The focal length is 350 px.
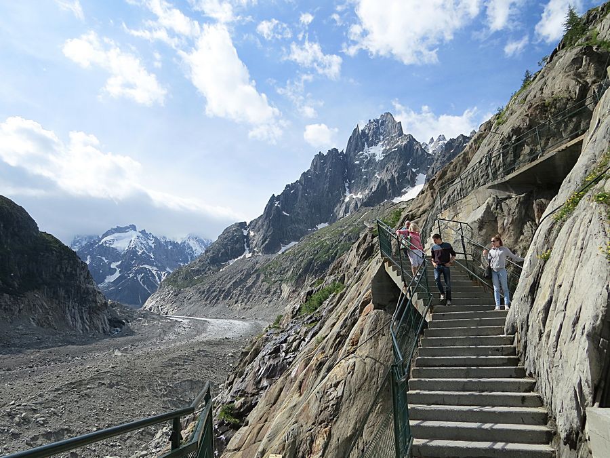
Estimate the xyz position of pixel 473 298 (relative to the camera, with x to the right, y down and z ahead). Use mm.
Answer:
(4818, 1978, 9914)

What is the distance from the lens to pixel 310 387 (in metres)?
11.1

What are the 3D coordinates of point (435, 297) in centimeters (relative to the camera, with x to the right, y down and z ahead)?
(364, 191, 966)

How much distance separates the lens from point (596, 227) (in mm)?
5262

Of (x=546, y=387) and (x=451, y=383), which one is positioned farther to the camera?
(x=451, y=383)

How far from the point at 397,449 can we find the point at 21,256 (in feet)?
306

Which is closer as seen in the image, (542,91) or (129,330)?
(542,91)

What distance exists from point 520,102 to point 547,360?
1839 cm

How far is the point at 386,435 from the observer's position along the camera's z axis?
18.2 feet

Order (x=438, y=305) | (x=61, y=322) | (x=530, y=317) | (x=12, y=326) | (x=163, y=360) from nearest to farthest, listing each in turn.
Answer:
(x=530, y=317) < (x=438, y=305) < (x=163, y=360) < (x=12, y=326) < (x=61, y=322)

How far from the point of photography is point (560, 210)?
713 centimetres

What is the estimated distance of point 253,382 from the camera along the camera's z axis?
17750mm

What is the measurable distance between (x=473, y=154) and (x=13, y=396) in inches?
1433

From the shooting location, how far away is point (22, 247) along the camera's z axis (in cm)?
7612

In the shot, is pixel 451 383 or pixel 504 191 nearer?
pixel 451 383

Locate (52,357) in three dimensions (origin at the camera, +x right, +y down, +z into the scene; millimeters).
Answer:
(-30526, 15488, 41906)

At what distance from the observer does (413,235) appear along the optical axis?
1244 cm

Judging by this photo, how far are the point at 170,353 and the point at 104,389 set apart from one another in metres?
14.7

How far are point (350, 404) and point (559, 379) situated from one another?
5040mm

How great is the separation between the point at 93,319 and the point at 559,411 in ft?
305

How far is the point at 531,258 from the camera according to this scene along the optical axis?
24.1 ft

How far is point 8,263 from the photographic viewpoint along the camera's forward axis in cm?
7062

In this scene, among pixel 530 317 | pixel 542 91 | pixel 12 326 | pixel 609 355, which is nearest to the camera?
pixel 609 355
